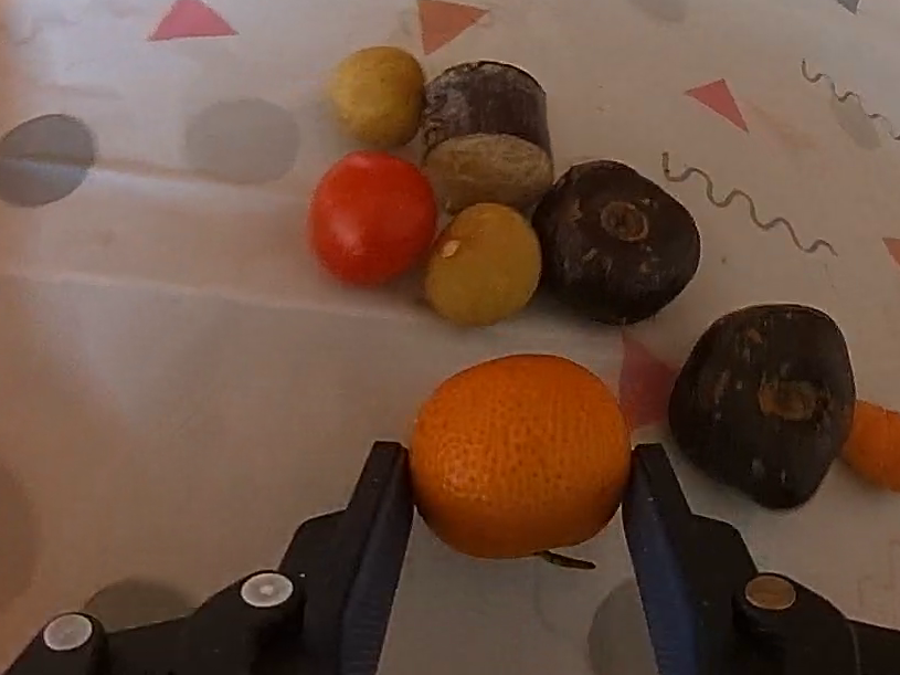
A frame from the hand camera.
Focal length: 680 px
Quick one: the large round orange at (522,442) wider than 0.02 m?
=> Yes
Someone wants to drag the red tomato at (369,223) to the small carrot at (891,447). Do they drag it right or left in the picture?
=> Right
The red tomato at (369,223) stays put; if you carried the large round orange at (522,442) there, would you move it right or left across the image?
=> Left
With the large round orange at (522,442) as the fixed target, is the red tomato at (369,223) moved down or up in the image?
=> Down
Is the red tomato at (369,223) too wide to fit between gripper fingers that open to 0.015 m?
=> Yes
Which direction in the image, down or up, should the red tomato at (369,223) be moved toward the small carrot?
=> Down
If the small carrot is the reference, is the large round orange at (522,442) farther from the camera or closer?
=> Closer
